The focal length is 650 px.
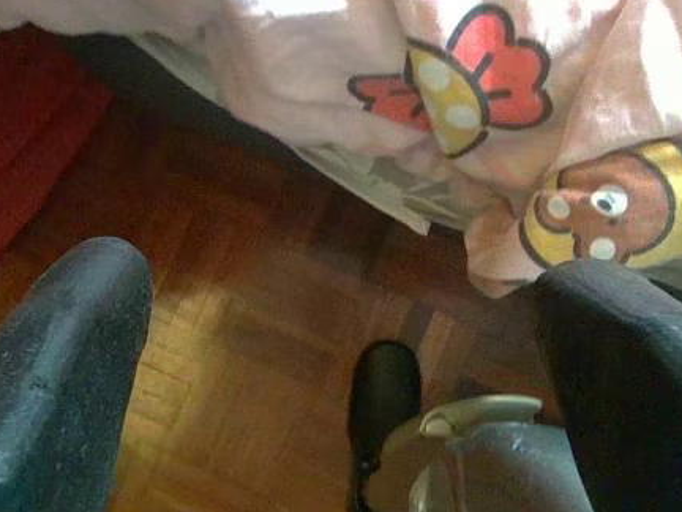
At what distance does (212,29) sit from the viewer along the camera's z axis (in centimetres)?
28.1

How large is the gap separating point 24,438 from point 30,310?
20mm

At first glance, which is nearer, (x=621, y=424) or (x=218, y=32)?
(x=621, y=424)

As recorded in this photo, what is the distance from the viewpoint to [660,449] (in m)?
0.072

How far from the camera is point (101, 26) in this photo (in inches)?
12.72

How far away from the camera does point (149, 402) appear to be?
0.664 metres

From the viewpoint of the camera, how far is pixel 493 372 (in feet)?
2.185

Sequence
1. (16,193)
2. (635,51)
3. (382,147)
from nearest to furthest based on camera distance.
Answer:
(635,51), (382,147), (16,193)

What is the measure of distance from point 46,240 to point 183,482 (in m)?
0.295

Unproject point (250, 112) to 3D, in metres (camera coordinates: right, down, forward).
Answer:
(-0.046, -0.071, 0.316)

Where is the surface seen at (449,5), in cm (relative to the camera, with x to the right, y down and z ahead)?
(4.2, -9.7, 24.9)

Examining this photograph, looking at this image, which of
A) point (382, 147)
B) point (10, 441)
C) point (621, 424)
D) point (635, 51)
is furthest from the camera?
point (382, 147)

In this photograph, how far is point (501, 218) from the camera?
1.024ft

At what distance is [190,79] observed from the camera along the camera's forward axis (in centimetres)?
39.1

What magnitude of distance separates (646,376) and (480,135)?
23.1cm

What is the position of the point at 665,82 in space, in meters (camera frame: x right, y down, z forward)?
(0.112, -0.060, 0.228)

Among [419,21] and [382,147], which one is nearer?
[419,21]

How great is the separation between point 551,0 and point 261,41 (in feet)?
0.384

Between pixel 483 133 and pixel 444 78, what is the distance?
0.034 metres

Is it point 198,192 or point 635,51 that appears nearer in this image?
point 635,51

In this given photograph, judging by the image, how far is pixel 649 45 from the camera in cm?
22.2

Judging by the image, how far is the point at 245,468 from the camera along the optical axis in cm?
65.8

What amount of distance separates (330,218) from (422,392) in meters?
0.202
